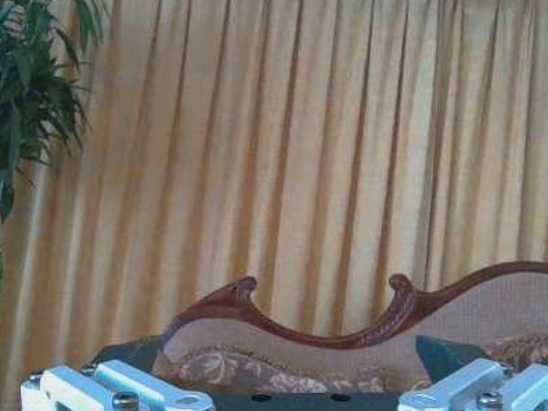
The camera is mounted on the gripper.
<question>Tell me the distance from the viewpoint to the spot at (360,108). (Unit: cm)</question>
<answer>261.0 centimeters</answer>
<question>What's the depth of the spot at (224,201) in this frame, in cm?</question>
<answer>257.6 centimeters</answer>
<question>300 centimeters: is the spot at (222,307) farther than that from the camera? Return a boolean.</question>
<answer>False</answer>
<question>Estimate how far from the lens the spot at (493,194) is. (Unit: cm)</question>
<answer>262.9 centimeters</answer>
